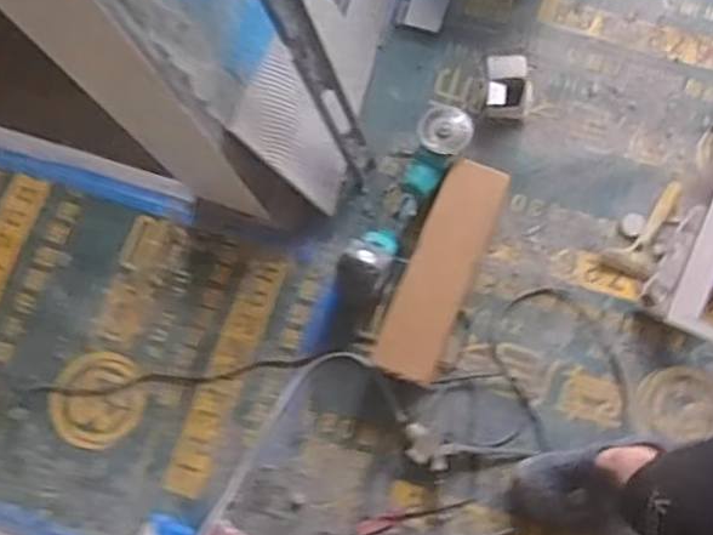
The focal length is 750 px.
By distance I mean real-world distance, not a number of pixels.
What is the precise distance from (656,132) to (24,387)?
124.9 cm

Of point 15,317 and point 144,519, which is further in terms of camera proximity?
point 15,317

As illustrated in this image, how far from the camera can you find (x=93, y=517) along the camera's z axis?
1.33 m

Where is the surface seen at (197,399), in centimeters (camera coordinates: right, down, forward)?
(-27.7, 23.3, 135.9)

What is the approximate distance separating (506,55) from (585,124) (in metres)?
0.20

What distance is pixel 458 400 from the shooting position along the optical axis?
50.92 inches

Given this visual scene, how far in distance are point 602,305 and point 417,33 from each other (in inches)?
24.95

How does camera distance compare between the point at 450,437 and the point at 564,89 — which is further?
the point at 564,89

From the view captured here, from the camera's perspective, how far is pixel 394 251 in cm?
130.4

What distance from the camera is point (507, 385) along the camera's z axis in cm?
129.9

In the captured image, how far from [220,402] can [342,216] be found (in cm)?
39.6

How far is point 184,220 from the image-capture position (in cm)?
143.3

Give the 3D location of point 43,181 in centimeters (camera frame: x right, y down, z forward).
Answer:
(-58.6, -16.3, 149.2)

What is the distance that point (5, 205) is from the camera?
4.883ft

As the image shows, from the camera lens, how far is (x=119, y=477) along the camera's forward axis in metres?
1.34

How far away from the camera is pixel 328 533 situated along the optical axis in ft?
4.21

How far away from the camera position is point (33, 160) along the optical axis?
59.39 inches

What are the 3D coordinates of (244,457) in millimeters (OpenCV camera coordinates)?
(-191, 329, 1324)

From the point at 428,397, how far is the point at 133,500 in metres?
0.53

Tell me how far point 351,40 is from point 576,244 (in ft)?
1.82
